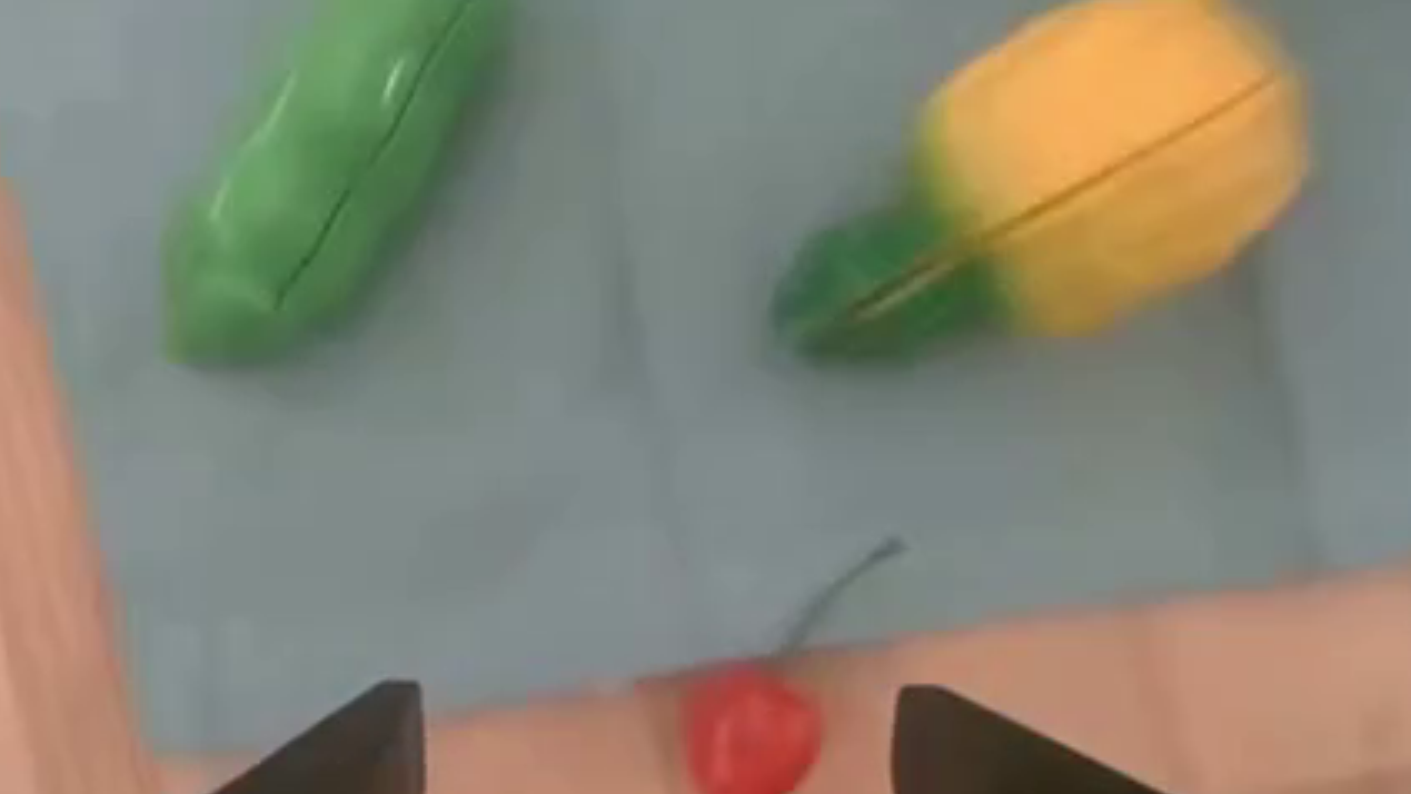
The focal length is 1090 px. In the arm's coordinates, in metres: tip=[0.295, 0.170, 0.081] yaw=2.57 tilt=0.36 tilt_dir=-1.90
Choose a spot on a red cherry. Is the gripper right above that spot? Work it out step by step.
Red cherry: at (748, 738)
Going straight down, the gripper lands at: (680, 655)
Offset right in the image ≈ 0.012 m
Offset up in the image ≈ -0.013 m
Image right, in the arm's axes = (cos(yaw), sin(yaw)) = (cos(2.57), sin(2.57)) = (-0.841, 0.541)
Image up, in the arm's axes = (-sin(yaw), cos(yaw)) = (-0.541, -0.841)
Move = offset right · image right + offset up · image up = 0.012 · (-0.841, 0.541) + (-0.013) · (-0.541, -0.841) = (-0.003, 0.017) m
Goal = tip + move = (0.295, 0.170) + (-0.003, 0.017) = (0.292, 0.187) m
Distance to move = √((-0.003)² + 0.017²) = 0.017 m
Lined up (within 0.02 m)? 0.017 < 0.02, so yes
